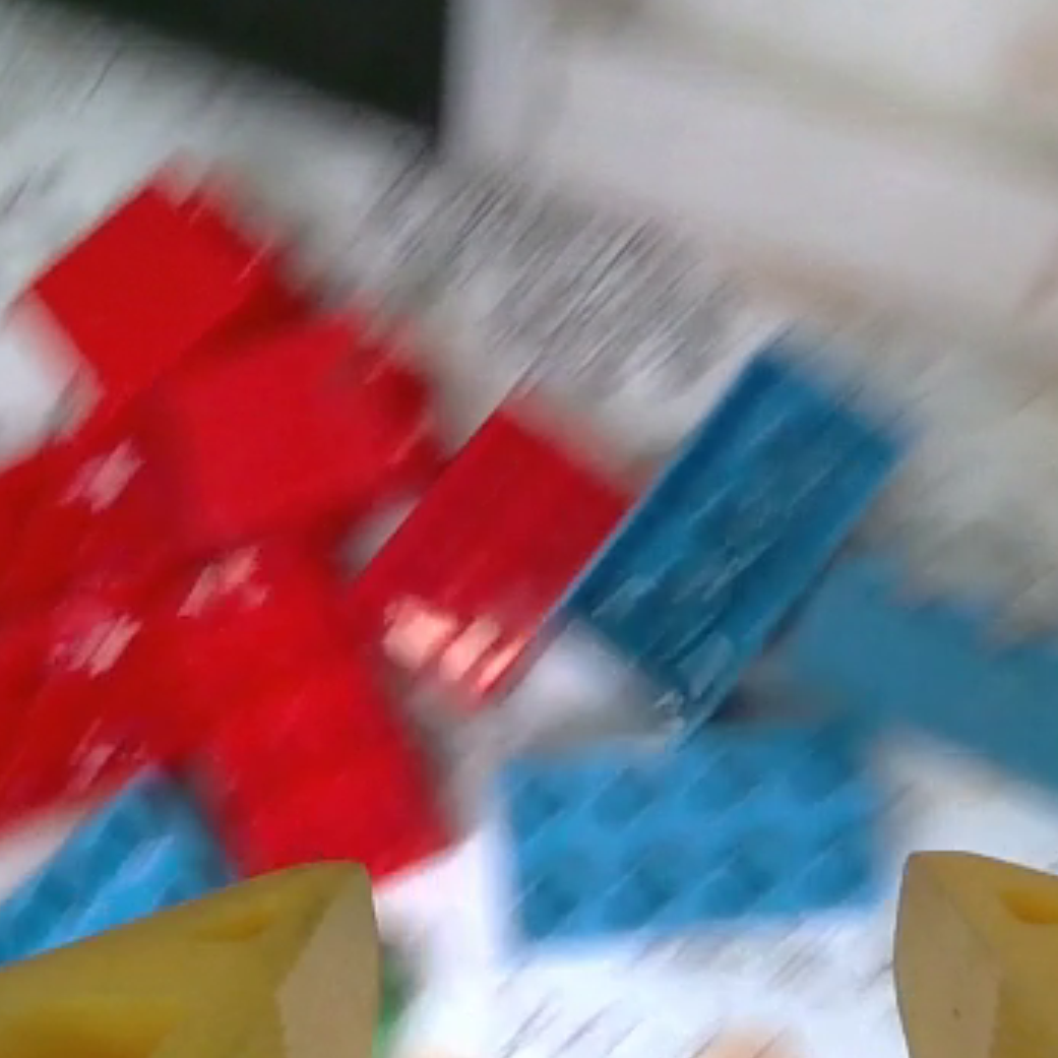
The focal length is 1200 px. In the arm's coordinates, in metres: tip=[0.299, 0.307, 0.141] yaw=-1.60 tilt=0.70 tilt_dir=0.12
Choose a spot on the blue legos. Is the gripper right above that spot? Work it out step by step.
Blue legos: pixel (693, 830)
Where the gripper would land: (712, 838)
Offset right in the image ≈ -0.003 m
Offset up in the image ≈ 0.001 m
Image right, in the arm's axes = (cos(yaw), sin(yaw)) = (cos(-1.60), sin(-1.60)) = (-0.029, -1.000)
Image up, in the arm's axes = (-sin(yaw), cos(yaw)) = (1.000, -0.029)
Move = offset right · image right + offset up · image up = -0.003 · (-0.029, -1.000) + 0.001 · (1.000, -0.029) = (0.001, 0.003) m
Target = tip + move = (0.299, 0.307) + (0.001, 0.003) = (0.300, 0.310) m
Length of the move = √(0.001² + 0.003²) = 0.003 m
Lined up (within 0.02 m)? 0.003 < 0.02, so yes
